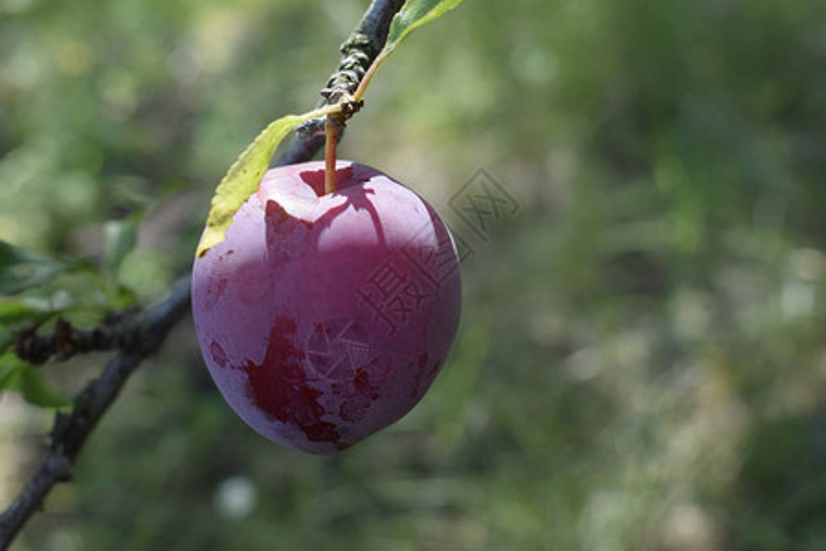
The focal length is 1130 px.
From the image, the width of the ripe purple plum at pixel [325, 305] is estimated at 4.7 centimetres.
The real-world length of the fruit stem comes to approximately 1.3 centimetres.
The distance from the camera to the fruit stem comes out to 19.4 centimetres.
